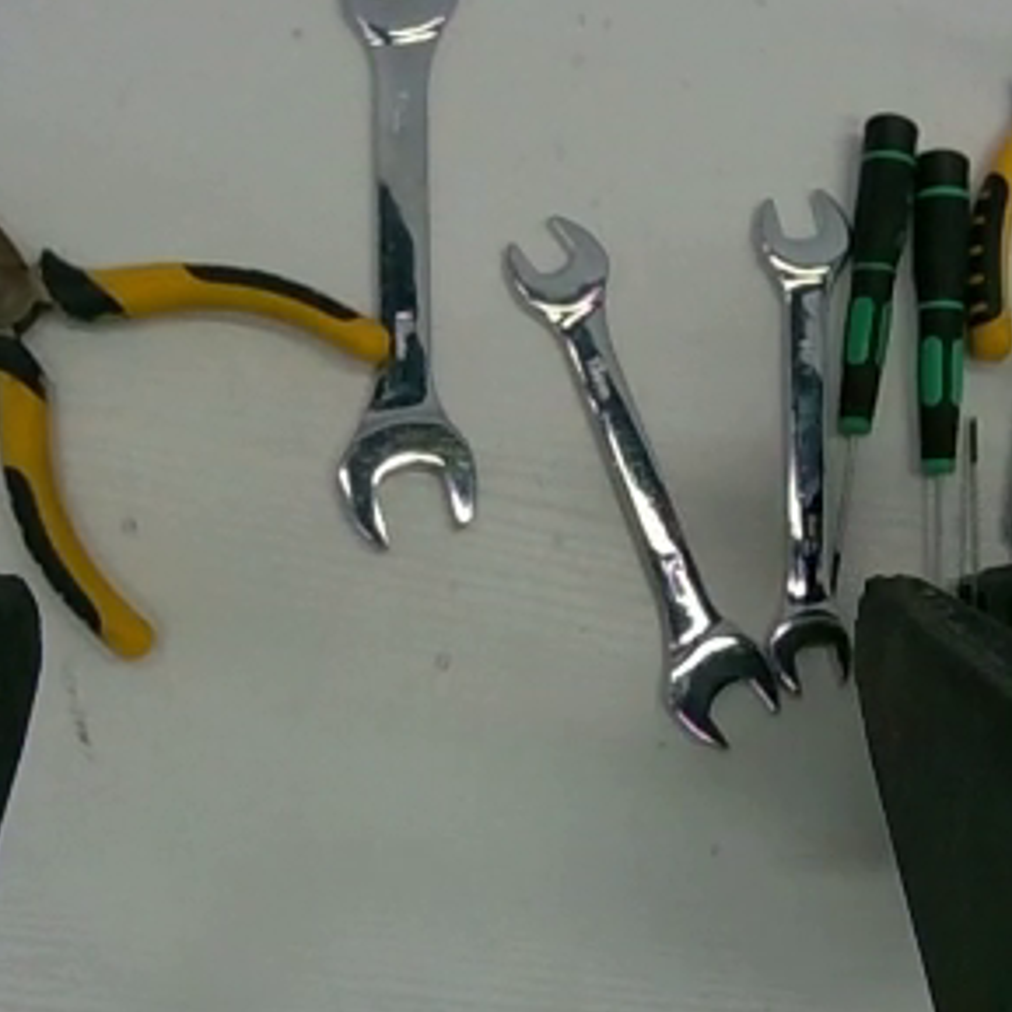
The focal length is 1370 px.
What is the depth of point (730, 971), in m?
0.367
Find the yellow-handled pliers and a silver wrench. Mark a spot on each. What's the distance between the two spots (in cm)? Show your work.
Yellow-handled pliers: at (8, 295), depth ≈ 36.1 cm
Silver wrench: at (709, 656), depth ≈ 38.0 cm
Offset in the image plane ≈ 21.2 cm
Depth offset = 38.0 − 36.1 = 1.9 cm
Straight-line distance = √(offset in the image plane² + depth offset²) = √(21.2² + 1.9²) = 21.3 cm
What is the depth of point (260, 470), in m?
0.373
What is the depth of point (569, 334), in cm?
39.4
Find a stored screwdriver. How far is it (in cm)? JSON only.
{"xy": [887, 138], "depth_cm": 41.0}
